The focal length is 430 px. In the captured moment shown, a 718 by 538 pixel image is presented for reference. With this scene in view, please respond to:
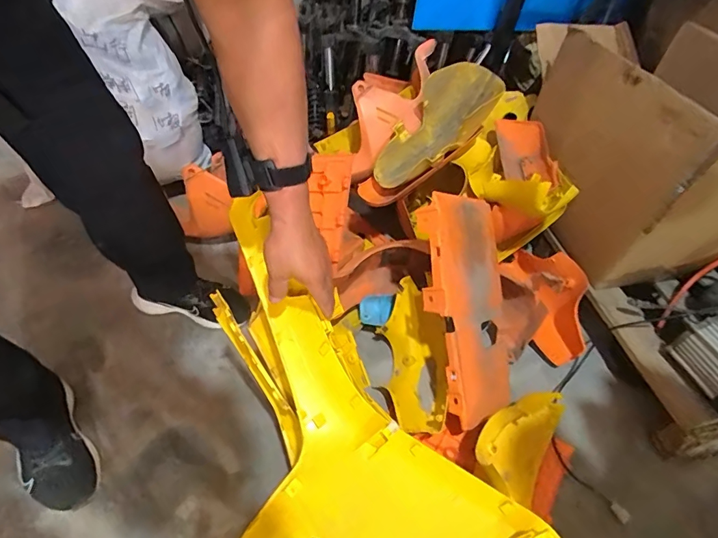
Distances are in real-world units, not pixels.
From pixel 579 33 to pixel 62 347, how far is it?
4.229 feet

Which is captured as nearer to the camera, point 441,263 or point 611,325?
point 441,263

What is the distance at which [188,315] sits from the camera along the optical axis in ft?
3.039

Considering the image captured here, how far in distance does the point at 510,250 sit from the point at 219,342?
705mm

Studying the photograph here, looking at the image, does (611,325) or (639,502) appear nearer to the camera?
(639,502)

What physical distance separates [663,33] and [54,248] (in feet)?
4.998

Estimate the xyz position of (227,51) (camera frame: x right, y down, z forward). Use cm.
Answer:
(-12.2, -20.2, 40.1)

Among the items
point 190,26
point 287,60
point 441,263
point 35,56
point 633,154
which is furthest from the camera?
point 190,26

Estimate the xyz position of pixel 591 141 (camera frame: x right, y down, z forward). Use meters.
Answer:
(0.513, -0.280, 0.954)

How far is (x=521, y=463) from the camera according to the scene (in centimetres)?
78.6

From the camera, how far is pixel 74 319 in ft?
3.033

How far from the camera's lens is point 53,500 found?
680 mm

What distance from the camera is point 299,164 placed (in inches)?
18.83

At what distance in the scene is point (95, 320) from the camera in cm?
93.0

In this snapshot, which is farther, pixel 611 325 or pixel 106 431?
pixel 611 325

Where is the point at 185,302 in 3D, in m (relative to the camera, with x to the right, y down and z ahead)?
(-0.370, 0.072, 0.924)

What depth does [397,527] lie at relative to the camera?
1.625 feet

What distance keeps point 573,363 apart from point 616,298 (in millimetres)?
173

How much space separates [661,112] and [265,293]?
764 mm

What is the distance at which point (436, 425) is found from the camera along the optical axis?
2.448ft

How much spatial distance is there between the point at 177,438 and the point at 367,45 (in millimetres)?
1051

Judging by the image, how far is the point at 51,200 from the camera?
3.690ft

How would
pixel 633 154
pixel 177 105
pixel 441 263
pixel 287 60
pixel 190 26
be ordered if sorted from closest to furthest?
pixel 287 60
pixel 441 263
pixel 633 154
pixel 177 105
pixel 190 26
